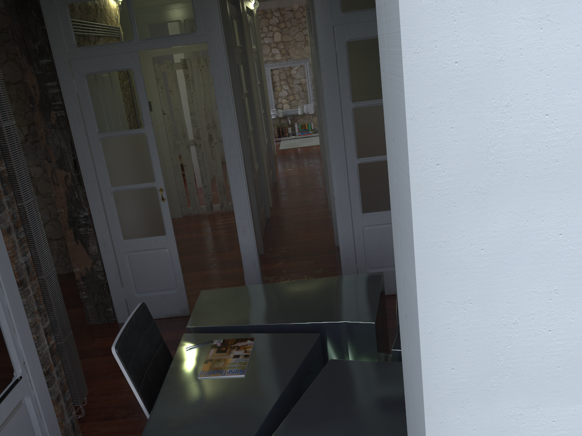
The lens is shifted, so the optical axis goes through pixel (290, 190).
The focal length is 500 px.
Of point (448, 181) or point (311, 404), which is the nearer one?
point (448, 181)

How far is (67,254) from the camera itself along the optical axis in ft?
18.0

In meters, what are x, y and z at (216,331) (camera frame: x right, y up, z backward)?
(-0.41, -0.78, -2.76)

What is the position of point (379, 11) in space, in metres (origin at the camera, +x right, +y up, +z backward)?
(0.15, 0.30, -0.83)

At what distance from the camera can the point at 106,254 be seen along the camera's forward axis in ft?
13.5

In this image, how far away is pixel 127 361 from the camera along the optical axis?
2.22m

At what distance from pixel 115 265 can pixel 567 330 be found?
3720 millimetres

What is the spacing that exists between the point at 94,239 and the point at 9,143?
181cm

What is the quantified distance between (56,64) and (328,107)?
80.4 inches

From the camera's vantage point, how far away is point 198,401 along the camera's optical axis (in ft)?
7.09

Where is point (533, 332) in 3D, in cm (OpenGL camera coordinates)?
(50, -29, -103)

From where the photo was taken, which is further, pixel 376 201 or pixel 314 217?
pixel 314 217

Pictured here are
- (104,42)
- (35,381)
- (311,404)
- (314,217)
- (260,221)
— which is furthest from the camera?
(314,217)

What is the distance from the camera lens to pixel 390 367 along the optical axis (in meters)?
2.22

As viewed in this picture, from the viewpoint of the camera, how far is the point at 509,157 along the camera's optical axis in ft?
3.06

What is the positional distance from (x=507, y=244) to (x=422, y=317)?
0.73ft

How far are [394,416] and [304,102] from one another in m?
10.6

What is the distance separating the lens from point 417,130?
923 mm

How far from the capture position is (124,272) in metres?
4.17

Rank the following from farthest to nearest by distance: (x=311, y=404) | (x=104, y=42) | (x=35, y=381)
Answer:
(x=104, y=42)
(x=35, y=381)
(x=311, y=404)

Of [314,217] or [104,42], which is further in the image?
[314,217]

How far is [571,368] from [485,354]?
0.19 meters

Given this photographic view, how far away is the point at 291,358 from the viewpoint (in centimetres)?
238
